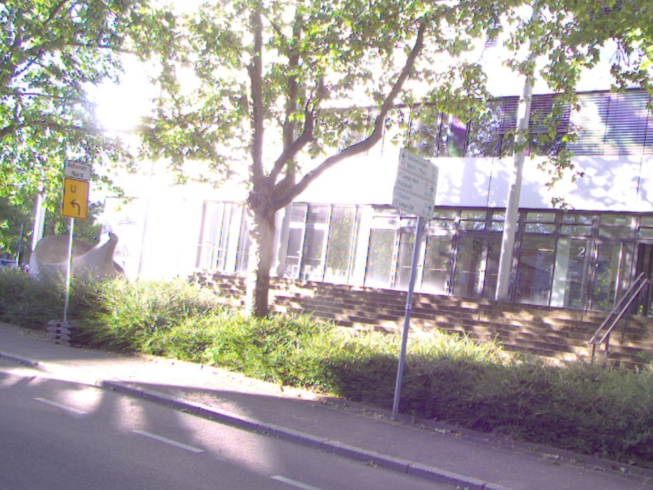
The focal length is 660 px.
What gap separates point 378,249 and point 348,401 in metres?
16.8

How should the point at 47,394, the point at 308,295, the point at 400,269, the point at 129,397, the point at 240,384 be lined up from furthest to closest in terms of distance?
the point at 400,269 > the point at 308,295 > the point at 240,384 > the point at 129,397 > the point at 47,394

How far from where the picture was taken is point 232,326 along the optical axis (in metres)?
11.9

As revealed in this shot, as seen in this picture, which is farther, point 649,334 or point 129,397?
point 649,334

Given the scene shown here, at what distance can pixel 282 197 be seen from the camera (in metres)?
12.2

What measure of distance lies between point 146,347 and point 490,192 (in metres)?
14.1

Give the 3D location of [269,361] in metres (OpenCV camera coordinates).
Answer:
(-0.92, 1.83, 10.82)

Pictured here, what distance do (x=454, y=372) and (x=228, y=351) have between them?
4126 millimetres

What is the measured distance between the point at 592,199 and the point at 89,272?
48.5ft

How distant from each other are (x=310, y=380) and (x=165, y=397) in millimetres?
2245

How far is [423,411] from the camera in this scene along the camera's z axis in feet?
29.9

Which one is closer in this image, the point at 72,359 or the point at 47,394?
the point at 47,394

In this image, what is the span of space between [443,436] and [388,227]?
1739cm

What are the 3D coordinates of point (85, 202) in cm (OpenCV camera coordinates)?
(-478, -77, 1406)

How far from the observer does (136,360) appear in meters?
12.4

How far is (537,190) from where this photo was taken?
21.8m

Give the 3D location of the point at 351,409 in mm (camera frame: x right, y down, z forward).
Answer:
(361, 2319, 9542)

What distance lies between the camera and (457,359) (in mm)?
10019

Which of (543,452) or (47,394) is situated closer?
(543,452)

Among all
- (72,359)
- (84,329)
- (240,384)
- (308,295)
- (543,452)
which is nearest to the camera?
(543,452)

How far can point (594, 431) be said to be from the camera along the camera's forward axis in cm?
765

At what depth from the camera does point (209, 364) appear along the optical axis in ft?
38.5

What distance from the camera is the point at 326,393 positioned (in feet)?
33.7
